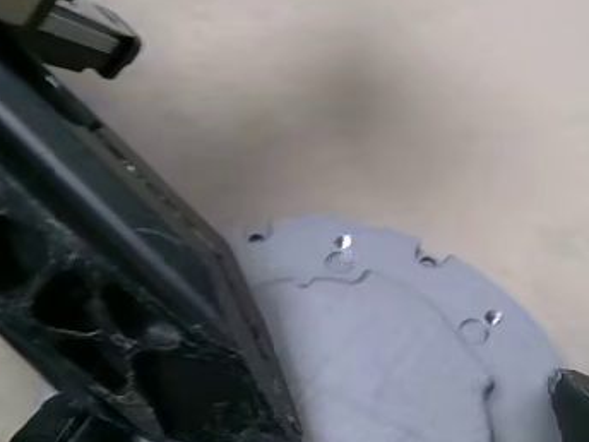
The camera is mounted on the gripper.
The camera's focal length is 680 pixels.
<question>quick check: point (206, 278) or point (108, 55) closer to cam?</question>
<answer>Point (206, 278), by the look of it.</answer>
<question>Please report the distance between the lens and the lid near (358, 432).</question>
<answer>It's about 8.9 centimeters away.</answer>
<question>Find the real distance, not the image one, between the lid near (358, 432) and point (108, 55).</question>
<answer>Just about 8.3 centimeters.</answer>
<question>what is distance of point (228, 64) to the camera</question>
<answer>Maybe 17.8 centimeters.</answer>
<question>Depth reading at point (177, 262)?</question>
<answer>It's roughly 7.7 centimeters from the lens.</answer>
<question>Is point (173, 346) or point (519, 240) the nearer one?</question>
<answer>Point (173, 346), by the look of it.</answer>
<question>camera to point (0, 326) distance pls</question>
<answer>Roughly 7.8 centimeters from the viewpoint.</answer>
